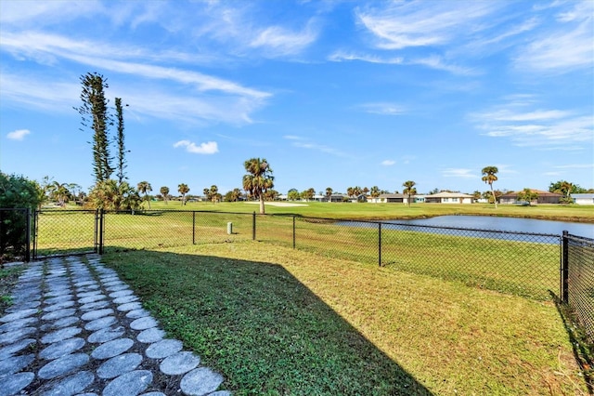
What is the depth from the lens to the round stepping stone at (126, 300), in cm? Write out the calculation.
Edge pixels: (113, 302), (138, 297)
Real span across the view ≈ 36.9 cm
Span in the image = sqrt((138 - 113)^2 + (302 - 297)^2) = 25 px
Focal length ≈ 250 px
Depth = focal length * real span / span in the image = 250 * 36.9 / 25 = 369.0 cm
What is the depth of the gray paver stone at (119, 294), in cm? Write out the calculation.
Edge pixels: (108, 296), (133, 291)
Real span across the view ≈ 38.9 cm
Span in the image = sqrt((133 - 108)^2 + (296 - 291)^2) = 25 px
Depth = focal length * real span / span in the image = 250 * 38.9 / 25 = 389.0 cm
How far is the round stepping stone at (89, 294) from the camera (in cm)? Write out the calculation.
Edge pixels: (76, 296), (101, 291)
Real span across the view ≈ 39.2 cm
Span in the image = sqrt((101 - 76)^2 + (296 - 291)^2) = 25 px
Depth = focal length * real span / span in the image = 250 * 39.2 / 25 = 392.0 cm
